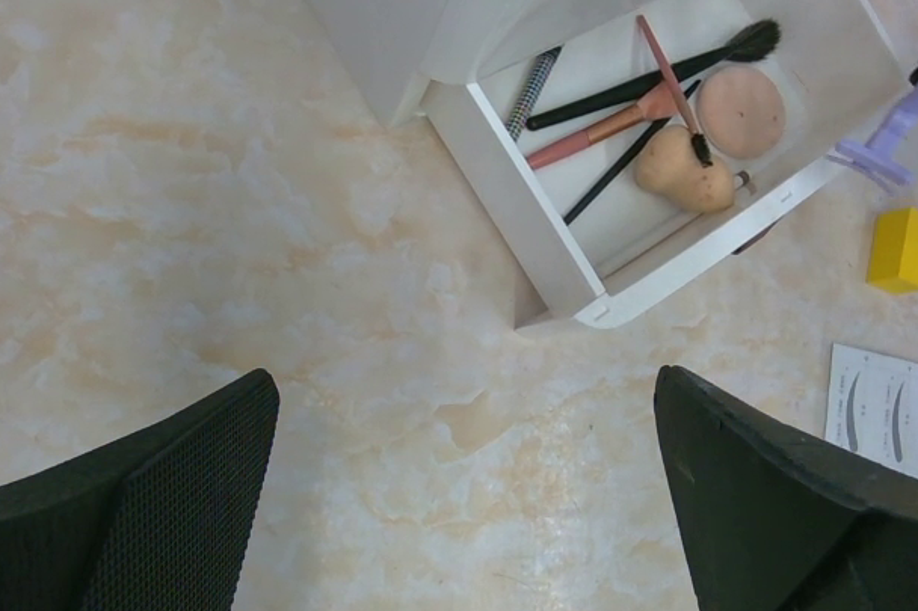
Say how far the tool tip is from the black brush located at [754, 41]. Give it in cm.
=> 34.8
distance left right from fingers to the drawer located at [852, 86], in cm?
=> right 23.3
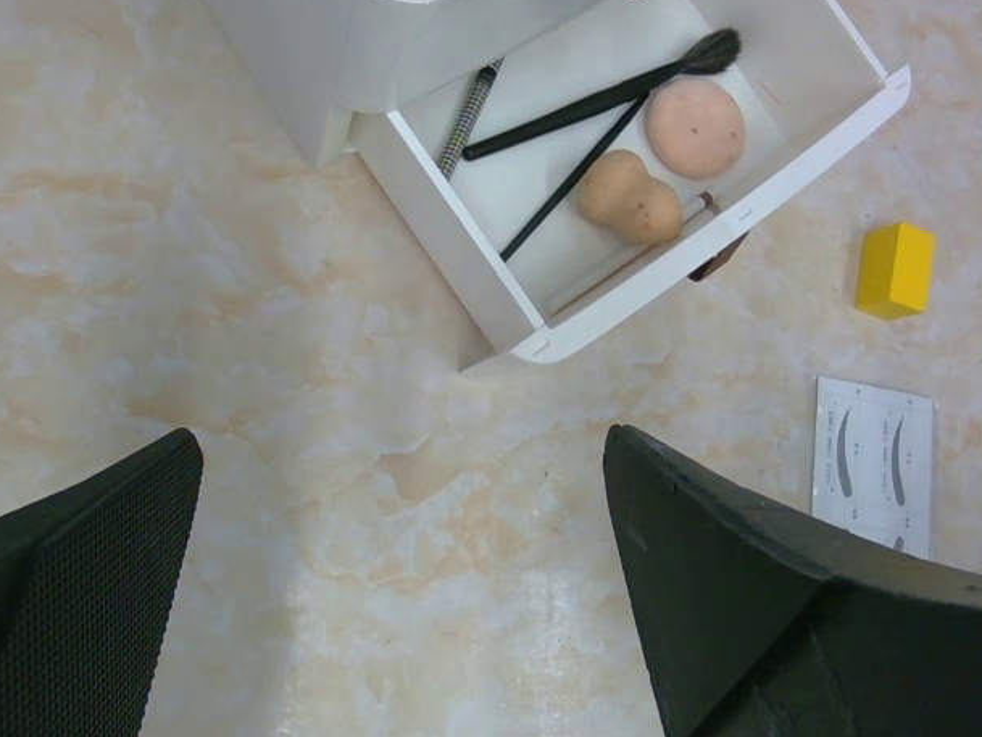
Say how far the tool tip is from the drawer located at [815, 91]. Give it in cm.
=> 36.7
